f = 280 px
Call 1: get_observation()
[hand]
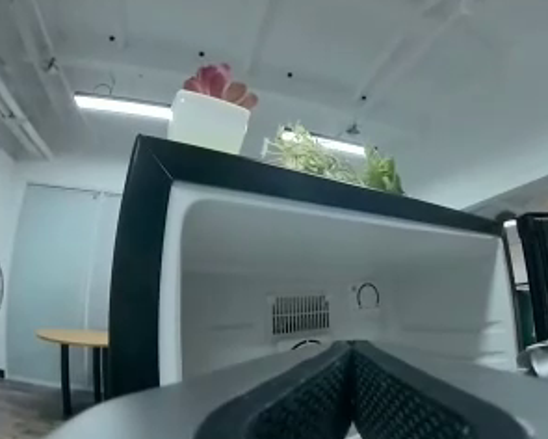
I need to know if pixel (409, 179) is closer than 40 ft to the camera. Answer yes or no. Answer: Yes.
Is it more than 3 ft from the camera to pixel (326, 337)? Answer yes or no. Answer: No.
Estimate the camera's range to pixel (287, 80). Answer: 11.8 ft.
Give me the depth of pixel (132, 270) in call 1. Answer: 0.4 ft.
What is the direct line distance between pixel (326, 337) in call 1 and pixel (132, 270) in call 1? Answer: 1.1 ft.
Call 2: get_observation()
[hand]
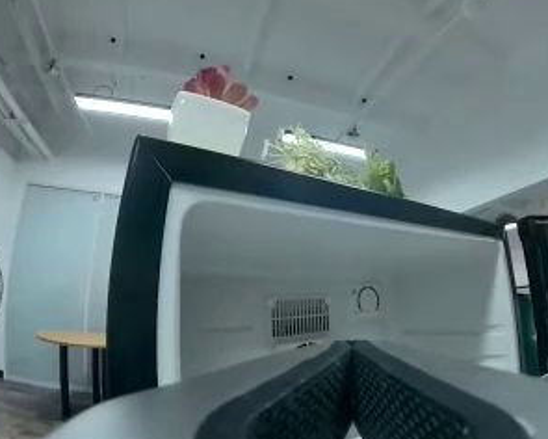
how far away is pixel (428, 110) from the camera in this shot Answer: 11.7 ft.
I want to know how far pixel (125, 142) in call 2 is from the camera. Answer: 13.9 ft.
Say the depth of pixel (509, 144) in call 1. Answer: 8.8 ft.
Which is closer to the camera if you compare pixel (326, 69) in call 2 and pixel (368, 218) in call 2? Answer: Pixel (368, 218) in call 2.
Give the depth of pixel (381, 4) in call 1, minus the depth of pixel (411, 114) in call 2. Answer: -4.5 ft.
